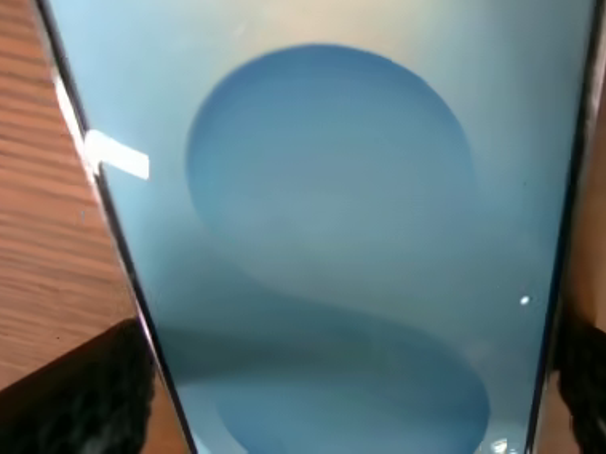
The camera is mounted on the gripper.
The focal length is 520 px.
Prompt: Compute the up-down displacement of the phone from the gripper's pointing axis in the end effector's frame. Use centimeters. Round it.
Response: 6 cm up

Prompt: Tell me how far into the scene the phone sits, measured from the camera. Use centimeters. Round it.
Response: 7 cm

